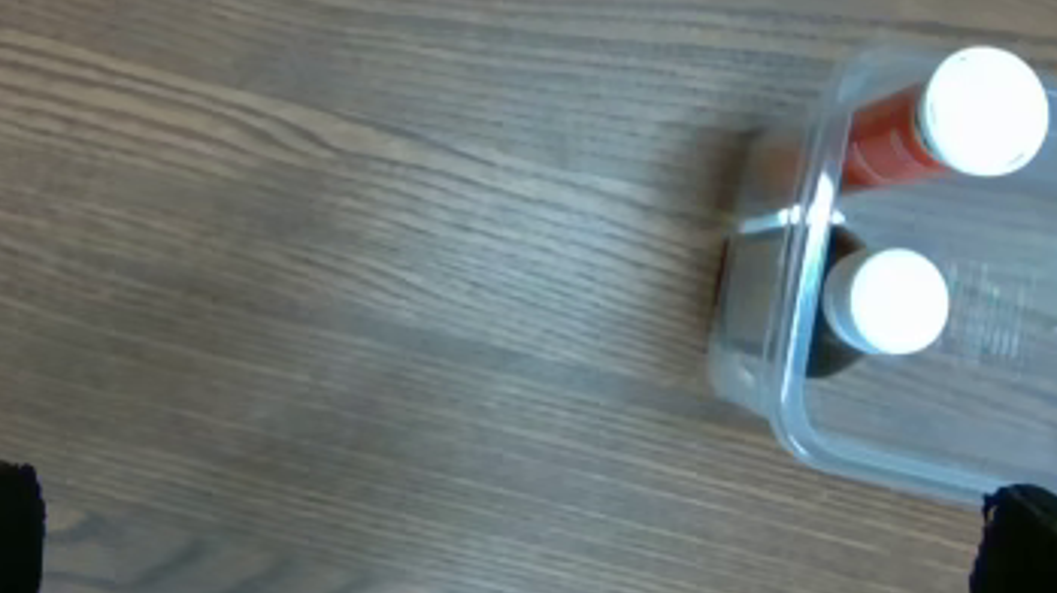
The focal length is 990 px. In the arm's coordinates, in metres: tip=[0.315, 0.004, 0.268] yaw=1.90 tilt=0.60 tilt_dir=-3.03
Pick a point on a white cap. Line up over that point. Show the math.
White cap: pixel (982, 107)
Going straight down, the gripper lands at: (393, 357)
Offset right in the picture ≈ 0.147 m
Offset up in the picture ≈ 0.072 m
Picture right, in the arm's axes = (cos(yaw), sin(yaw)) = (cos(1.90), sin(1.90)) = (-0.323, 0.946)
Picture up, in the arm's axes = (-sin(yaw), cos(yaw)) = (-0.946, -0.323)
Move = offset right * picture right + offset up * picture up = 0.147 * (-0.323, 0.946) + 0.072 * (-0.946, -0.323) = (-0.116, 0.116) m
Goal = tip + move = (0.315, 0.004) + (-0.116, 0.116) = (0.199, 0.120) m
Distance to move = sqrt((-0.116)^2 + 0.116^2) = 0.164 m
Lined up before the move (within 0.02 m)? 0.164 >= 0.02, so no
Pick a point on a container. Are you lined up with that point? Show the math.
Container: pixel (1031, 400)
Going straight down, the gripper lands at: (393, 357)
Offset right in the picture ≈ 0.259 m
Offset up in the picture ≈ -0.019 m
Picture right, in the arm's axes = (cos(yaw), sin(yaw)) = (cos(1.90), sin(1.90)) = (-0.323, 0.946)
Picture up, in the arm's axes = (-sin(yaw), cos(yaw)) = (-0.946, -0.323)
Move = offset right * picture right + offset up * picture up = 0.259 * (-0.323, 0.946) + (-0.019) * (-0.946, -0.323) = (-0.066, 0.251) m
Goal = tip + move = (0.315, 0.004) + (-0.066, 0.251) = (0.249, 0.255) m
Distance to move = sqrt((-0.066)^2 + 0.251^2) = 0.260 m
Lined up (within 0.02 m)? 0.260 >= 0.02, so no
